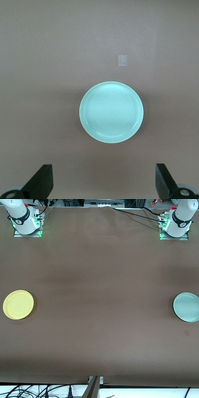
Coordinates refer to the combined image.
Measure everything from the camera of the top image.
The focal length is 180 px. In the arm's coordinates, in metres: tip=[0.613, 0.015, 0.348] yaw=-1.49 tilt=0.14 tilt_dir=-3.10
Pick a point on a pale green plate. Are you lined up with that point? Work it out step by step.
Pale green plate: at (111, 112)
Where the gripper would land: (112, 95)
Gap right in the image: about -0.002 m
Gap up in the image: about -0.052 m
Image right, in the arm's axes = (cos(yaw), sin(yaw)) = (cos(-1.49), sin(-1.49)) = (0.081, -0.997)
Image up, in the arm's axes = (-sin(yaw), cos(yaw)) = (0.997, 0.081)
Move = gap right * image right + gap up * image up = -0.002 * (0.081, -0.997) + (-0.052) * (0.997, 0.081) = (-0.052, -0.002) m
Goal = tip + move = (0.613, 0.015) + (-0.052, -0.002) = (0.561, 0.013) m
Length of the move = sqrt((-0.052)^2 + (-0.002)^2) = 0.052 m
Lined up (within 0.02 m)? 0.052 >= 0.02, so no
